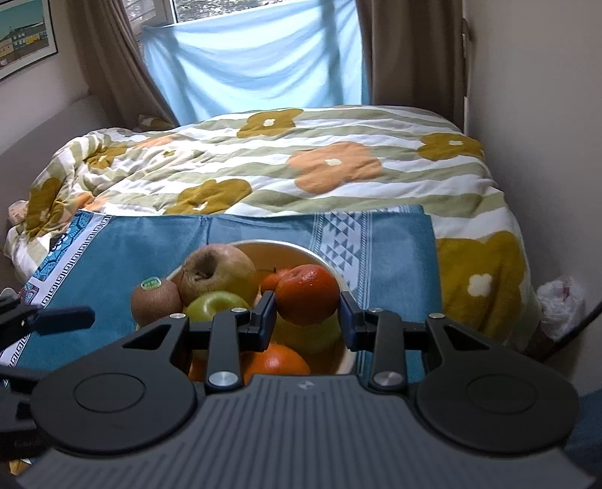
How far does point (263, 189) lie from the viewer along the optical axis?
77.7 cm

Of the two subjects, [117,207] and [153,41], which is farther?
[153,41]

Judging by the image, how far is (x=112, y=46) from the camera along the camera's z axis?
3.752 feet

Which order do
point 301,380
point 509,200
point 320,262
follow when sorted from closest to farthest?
point 301,380 → point 320,262 → point 509,200

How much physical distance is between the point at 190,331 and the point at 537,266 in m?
0.92

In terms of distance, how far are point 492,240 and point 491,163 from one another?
0.66m

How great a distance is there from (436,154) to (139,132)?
1541mm

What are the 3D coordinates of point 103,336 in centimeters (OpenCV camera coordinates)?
(-23.8, 12.5, 25.3)

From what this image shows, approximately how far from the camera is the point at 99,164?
1.06 metres

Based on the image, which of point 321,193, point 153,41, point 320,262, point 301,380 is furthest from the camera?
point 153,41

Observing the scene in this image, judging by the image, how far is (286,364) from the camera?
6.66 inches

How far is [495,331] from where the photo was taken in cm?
40.6

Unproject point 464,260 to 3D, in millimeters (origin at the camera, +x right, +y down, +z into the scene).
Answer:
(311, 57, 479)

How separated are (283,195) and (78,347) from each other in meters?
0.61

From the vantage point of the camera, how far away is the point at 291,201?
74.1 centimetres

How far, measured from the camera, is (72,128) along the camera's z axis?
1.16 m

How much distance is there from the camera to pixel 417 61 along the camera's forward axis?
1083mm

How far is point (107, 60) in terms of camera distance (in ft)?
4.00

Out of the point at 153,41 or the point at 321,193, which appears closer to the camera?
the point at 321,193

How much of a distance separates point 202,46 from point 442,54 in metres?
1.30

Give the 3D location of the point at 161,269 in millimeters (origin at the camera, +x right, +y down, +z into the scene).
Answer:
(-184, 49, 327)

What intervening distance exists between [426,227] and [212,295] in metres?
0.25

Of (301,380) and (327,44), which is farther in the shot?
(327,44)
